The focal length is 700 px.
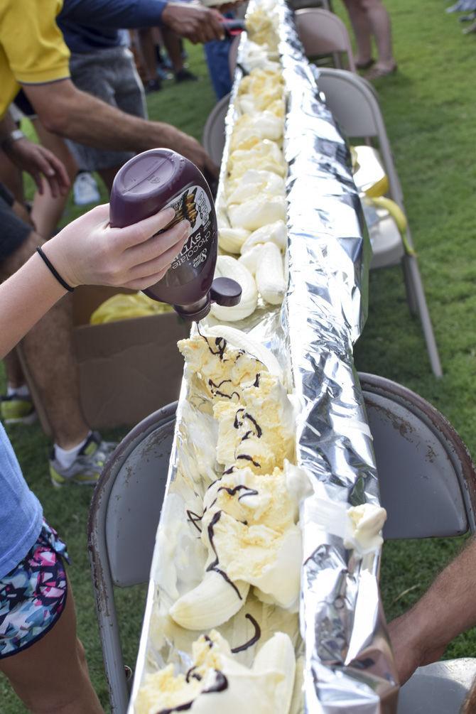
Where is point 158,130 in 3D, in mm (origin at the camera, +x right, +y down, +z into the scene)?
(-263, -751, 2324)

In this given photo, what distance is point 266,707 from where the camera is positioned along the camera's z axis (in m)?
0.75

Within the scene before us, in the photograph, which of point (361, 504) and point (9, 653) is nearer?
point (361, 504)

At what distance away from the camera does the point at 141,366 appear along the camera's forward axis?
8.73 feet

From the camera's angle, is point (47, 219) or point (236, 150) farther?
point (47, 219)

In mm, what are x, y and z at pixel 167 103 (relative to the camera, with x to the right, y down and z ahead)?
(-684, -2454, 6785)

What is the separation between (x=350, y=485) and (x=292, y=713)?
11.6 inches

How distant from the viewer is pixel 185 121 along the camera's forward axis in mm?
6051

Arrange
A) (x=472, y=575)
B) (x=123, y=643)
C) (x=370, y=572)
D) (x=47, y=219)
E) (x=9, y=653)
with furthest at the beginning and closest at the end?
1. (x=47, y=219)
2. (x=123, y=643)
3. (x=9, y=653)
4. (x=472, y=575)
5. (x=370, y=572)

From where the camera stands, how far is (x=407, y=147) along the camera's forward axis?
4.48 metres

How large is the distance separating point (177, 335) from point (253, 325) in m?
1.09

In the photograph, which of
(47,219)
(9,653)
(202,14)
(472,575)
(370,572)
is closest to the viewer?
(370,572)

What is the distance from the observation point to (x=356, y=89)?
9.07 ft

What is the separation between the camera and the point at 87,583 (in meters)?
2.23

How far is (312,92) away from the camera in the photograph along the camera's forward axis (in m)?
2.31

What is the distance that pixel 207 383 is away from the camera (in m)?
1.24

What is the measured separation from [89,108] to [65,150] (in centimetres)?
172

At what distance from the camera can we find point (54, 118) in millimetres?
2297

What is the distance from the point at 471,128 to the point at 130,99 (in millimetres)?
2266

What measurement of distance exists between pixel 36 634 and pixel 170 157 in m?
0.87

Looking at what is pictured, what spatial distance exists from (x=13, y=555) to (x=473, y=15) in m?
6.59

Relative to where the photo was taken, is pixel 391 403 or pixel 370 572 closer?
pixel 370 572

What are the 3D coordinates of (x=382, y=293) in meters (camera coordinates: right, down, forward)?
(0.68, -0.30, 3.30)
